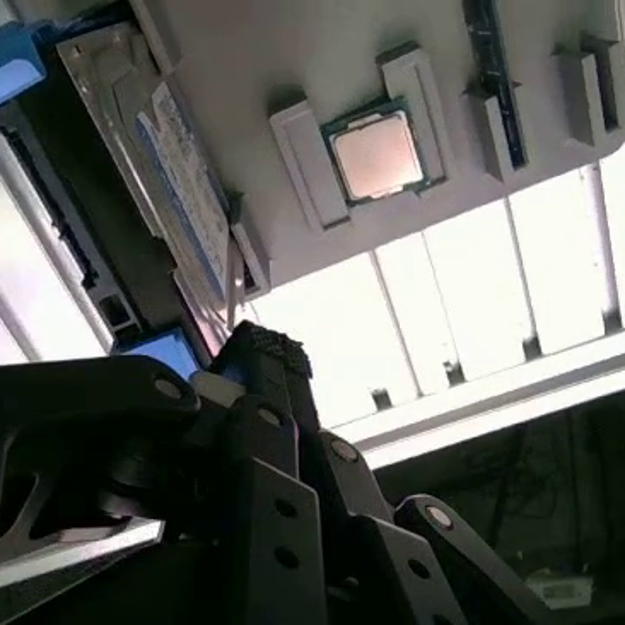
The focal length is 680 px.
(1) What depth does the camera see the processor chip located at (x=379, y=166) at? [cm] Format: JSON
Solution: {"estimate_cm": 28.3}
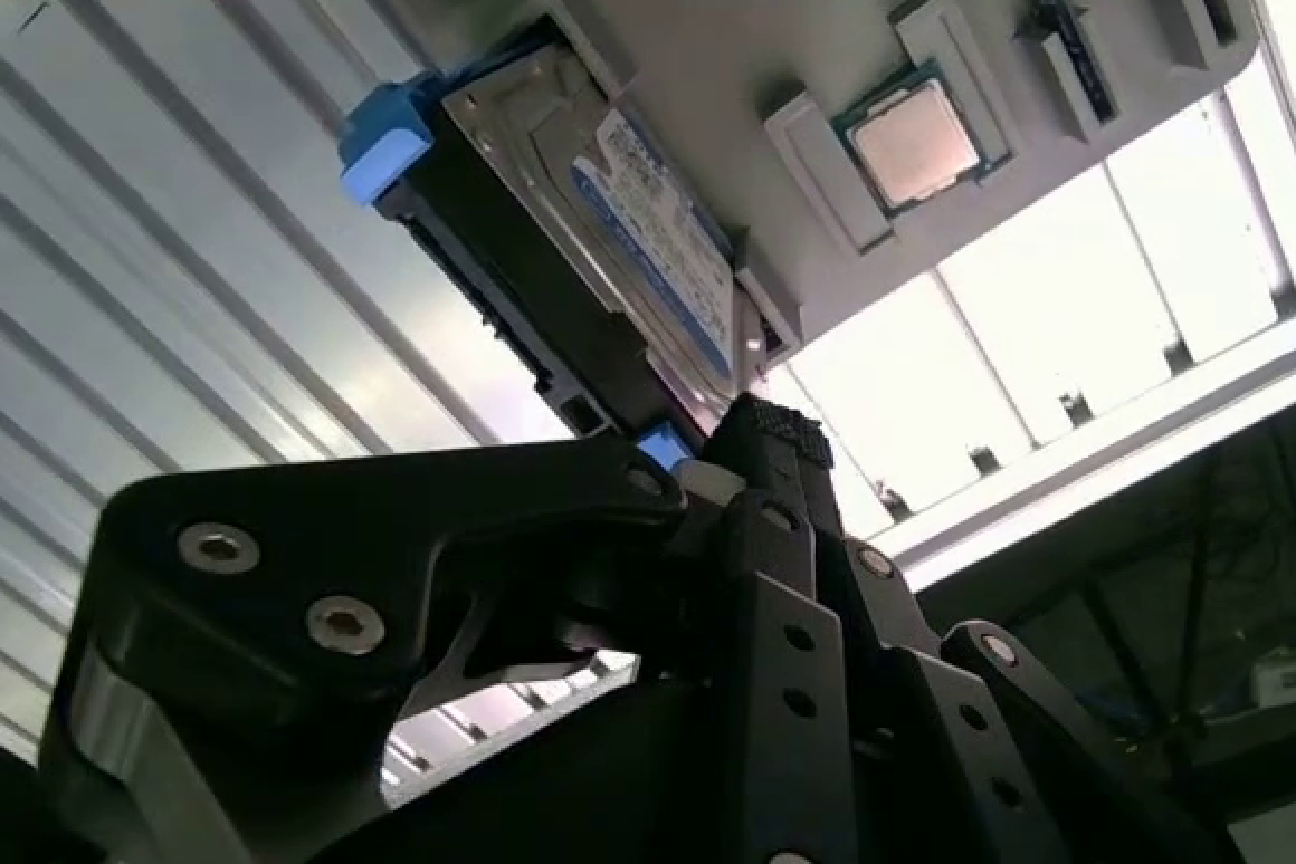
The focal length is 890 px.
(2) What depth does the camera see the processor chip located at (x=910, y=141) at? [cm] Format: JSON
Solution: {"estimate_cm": 27.5}
